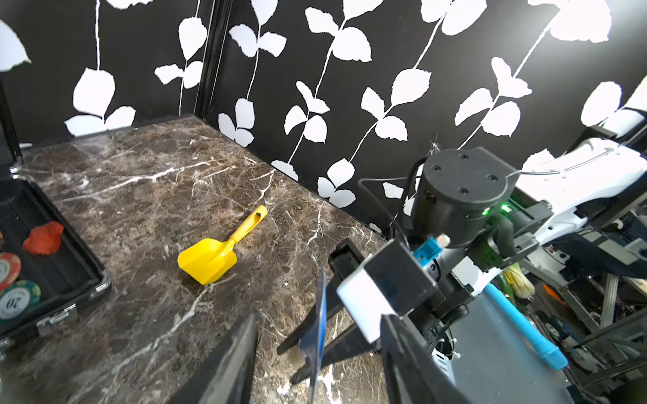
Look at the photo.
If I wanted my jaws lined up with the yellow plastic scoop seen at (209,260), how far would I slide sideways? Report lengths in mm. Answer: About 172 millimetres to the left.
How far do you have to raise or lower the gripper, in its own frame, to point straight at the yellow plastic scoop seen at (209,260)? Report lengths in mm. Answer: You'd move 161 millimetres down.
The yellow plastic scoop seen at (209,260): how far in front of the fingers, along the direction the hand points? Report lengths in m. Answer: Roughly 0.217 metres.
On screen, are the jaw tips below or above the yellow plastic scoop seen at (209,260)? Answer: The jaw tips appear below the yellow plastic scoop seen at (209,260) in the frame.
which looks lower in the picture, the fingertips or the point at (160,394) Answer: In the picture, the point at (160,394) appears lower than the fingertips.
